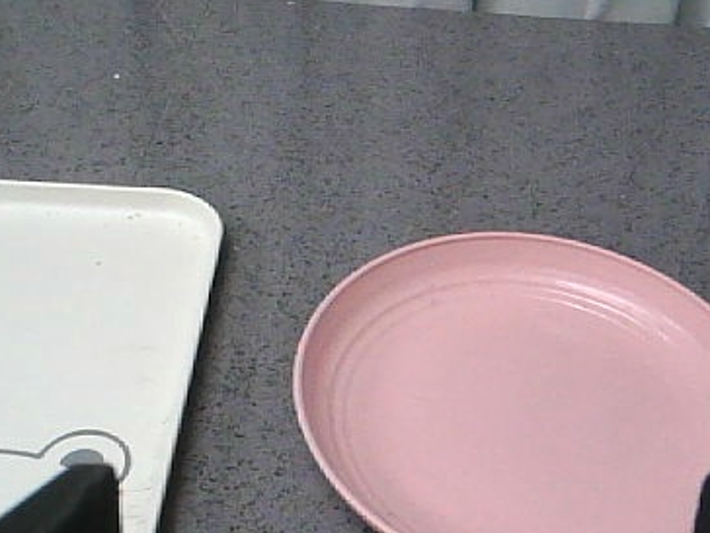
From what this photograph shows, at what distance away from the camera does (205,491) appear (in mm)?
374

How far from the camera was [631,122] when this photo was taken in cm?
61.1

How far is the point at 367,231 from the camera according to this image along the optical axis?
509mm

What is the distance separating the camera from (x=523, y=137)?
0.591 metres

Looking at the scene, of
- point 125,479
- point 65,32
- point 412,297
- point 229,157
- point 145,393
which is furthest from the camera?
point 65,32

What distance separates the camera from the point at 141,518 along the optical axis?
0.358m

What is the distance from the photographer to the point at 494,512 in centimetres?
36.2

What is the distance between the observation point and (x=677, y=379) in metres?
0.413

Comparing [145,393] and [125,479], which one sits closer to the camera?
[125,479]

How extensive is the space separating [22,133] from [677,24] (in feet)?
1.553

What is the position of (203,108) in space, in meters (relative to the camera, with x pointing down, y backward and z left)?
(-0.096, -0.602, 0.092)

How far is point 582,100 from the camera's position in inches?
24.86

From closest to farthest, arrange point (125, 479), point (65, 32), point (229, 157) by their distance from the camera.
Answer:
point (125, 479) → point (229, 157) → point (65, 32)

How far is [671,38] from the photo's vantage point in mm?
711

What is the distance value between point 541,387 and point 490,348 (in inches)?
1.19

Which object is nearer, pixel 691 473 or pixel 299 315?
pixel 691 473

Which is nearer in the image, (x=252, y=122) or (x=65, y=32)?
(x=252, y=122)

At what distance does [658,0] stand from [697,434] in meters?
0.435

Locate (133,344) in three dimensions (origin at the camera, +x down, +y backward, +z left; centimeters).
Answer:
(3.4, -42.9, 9.6)

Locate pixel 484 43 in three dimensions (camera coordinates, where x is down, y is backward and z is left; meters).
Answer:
(-0.158, -0.689, -0.092)

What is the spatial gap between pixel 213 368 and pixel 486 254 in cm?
13.9

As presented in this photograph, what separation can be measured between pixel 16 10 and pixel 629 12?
44.0cm
